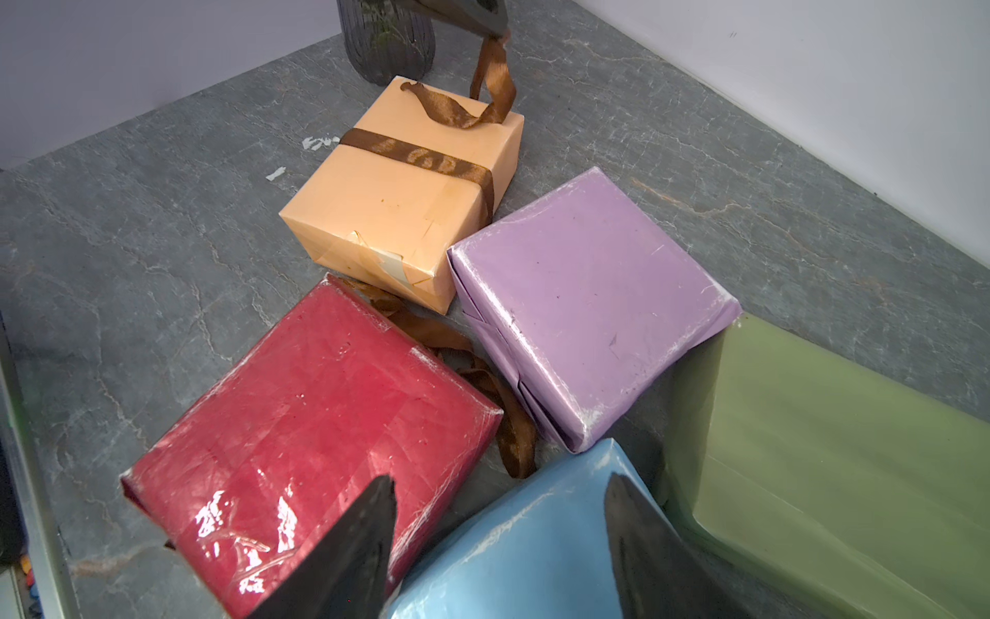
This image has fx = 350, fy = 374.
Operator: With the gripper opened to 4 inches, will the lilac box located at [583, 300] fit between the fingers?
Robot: no
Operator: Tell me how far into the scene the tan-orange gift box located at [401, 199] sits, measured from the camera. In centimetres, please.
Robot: 26.1 centimetres
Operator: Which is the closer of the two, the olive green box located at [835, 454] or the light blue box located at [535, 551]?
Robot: the light blue box
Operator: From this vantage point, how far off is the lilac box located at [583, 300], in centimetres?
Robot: 21.2 centimetres
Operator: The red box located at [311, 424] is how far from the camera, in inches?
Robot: 7.1 inches
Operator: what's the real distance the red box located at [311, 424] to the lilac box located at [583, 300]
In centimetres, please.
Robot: 16.5 centimetres
